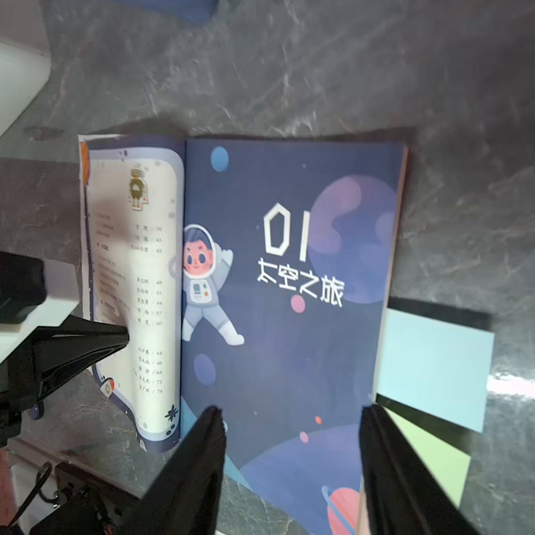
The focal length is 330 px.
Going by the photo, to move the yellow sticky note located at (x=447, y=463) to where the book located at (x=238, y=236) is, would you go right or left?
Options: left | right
left
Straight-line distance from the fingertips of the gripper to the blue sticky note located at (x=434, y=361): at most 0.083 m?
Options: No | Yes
No
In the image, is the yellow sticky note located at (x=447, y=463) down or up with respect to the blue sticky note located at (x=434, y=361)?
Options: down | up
down
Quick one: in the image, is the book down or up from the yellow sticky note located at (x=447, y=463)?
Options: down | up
up
